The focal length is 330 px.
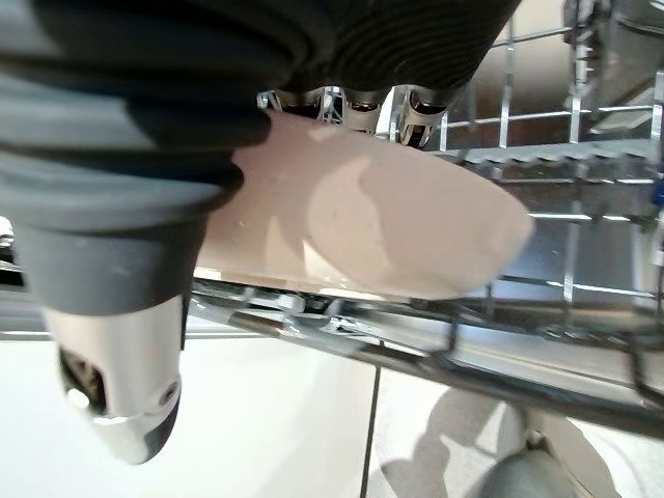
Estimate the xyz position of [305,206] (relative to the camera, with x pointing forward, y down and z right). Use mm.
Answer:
(89, -16, -3)

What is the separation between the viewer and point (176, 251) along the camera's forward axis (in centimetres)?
6.3

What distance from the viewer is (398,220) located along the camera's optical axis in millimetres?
91

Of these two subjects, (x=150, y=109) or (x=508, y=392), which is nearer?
(x=150, y=109)

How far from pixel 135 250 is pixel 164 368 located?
3.2 centimetres

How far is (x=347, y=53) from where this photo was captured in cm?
7.6

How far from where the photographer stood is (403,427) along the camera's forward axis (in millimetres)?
732

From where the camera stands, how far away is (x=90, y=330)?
6.2 cm

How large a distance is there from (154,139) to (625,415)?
0.523 ft

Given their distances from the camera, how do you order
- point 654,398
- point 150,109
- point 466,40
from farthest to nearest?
point 654,398, point 466,40, point 150,109

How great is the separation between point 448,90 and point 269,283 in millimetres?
84

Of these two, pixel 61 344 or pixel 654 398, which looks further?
pixel 654 398

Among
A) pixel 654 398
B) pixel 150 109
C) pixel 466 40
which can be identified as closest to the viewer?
pixel 150 109

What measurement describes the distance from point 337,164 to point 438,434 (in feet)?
2.538

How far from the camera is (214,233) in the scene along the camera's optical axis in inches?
3.76

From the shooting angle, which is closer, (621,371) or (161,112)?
(161,112)

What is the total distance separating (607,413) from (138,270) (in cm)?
15.2

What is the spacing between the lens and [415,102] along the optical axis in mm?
110

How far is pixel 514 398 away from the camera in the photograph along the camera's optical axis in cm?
12.5

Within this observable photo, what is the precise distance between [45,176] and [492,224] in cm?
10.8

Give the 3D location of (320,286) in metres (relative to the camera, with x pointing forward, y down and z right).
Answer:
(0.105, 0.007, 0.001)

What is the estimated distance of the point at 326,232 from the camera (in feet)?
0.296

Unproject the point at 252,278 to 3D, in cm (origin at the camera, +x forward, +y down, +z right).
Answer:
(11.4, 0.5, -2.2)
